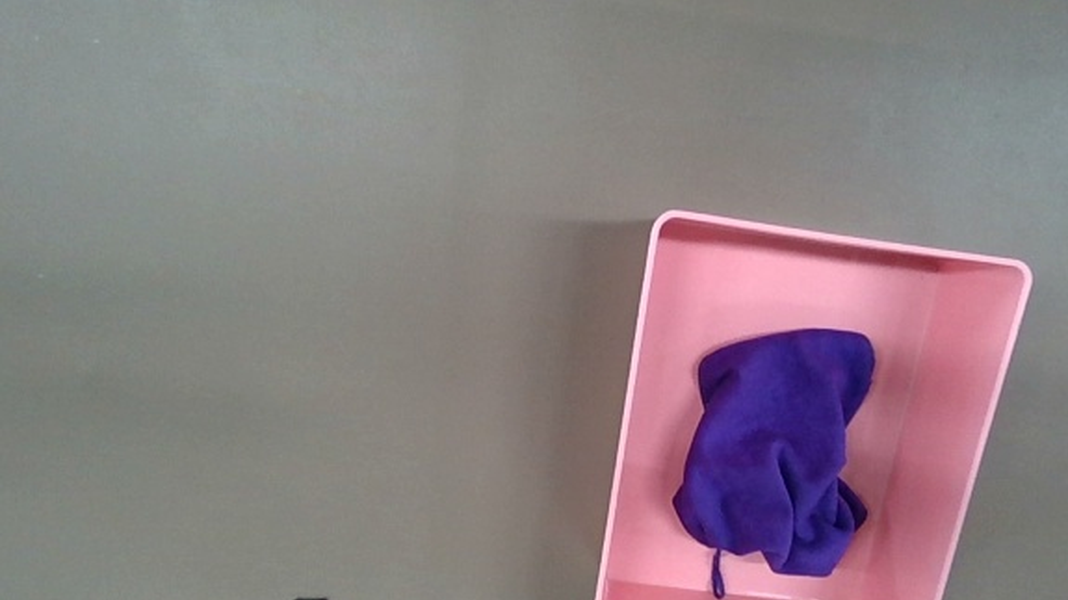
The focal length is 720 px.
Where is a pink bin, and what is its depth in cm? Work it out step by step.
Position in the image: (938, 313)
Opposite edges: (620, 433), (971, 486)
Size in the image = √((971 − 620)² + (486 − 433)²) = 355 px
Physical size ≈ 25.4 cm
Depth = focal length × physical size / size in the image = 720 × 25.4 / 355 = 51.5 cm
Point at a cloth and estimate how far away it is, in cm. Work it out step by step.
Position in the image: (766, 493)
Opposite edges: (767, 562), (778, 334)
Size in the image = √((778 − 767)² + (562 − 334)²) = 228 px
Physical size ≈ 17.6 cm
Depth = focal length × physical size / size in the image = 720 × 17.6 / 228 = 55.6 cm
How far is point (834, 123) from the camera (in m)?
0.518
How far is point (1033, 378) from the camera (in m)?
0.564
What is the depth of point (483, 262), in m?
0.541
